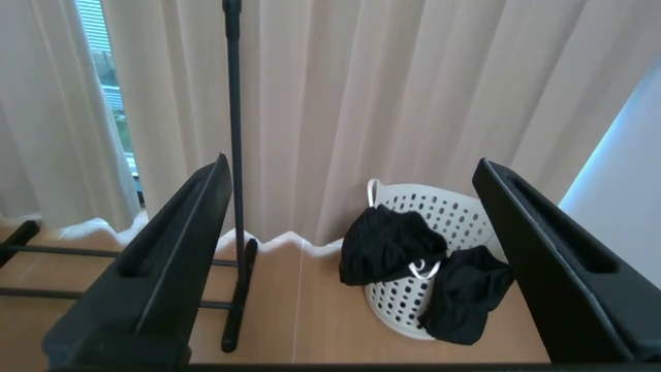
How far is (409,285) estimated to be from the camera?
2.836 ft

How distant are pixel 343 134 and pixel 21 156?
3.129 feet

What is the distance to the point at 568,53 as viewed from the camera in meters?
0.852

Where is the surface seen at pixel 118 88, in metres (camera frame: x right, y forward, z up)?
(-0.580, 0.924, 0.274)

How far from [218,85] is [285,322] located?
0.704 metres

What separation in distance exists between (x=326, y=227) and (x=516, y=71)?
74.3 cm

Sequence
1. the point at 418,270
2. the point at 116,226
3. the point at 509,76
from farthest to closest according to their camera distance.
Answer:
the point at 116,226
the point at 509,76
the point at 418,270

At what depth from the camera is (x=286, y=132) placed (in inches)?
40.16

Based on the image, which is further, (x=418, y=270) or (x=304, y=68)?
(x=304, y=68)

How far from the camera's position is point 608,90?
908 mm

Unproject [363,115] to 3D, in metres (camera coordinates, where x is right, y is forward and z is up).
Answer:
(0.098, 0.968, 0.207)

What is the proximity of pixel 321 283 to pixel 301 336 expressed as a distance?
0.205 meters

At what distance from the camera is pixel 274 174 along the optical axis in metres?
1.076

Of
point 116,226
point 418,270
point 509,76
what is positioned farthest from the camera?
point 116,226

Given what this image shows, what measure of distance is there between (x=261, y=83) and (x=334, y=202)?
44.9 cm

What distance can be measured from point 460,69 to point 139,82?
84.5 centimetres

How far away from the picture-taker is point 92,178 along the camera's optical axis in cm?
108.5

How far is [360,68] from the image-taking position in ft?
2.888

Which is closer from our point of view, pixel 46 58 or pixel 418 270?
pixel 418 270

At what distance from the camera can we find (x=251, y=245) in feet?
3.932

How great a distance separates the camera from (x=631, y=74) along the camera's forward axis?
2.871ft

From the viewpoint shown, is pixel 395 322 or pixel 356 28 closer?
pixel 356 28

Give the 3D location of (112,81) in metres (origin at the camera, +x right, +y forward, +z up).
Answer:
(-0.595, 0.920, 0.293)
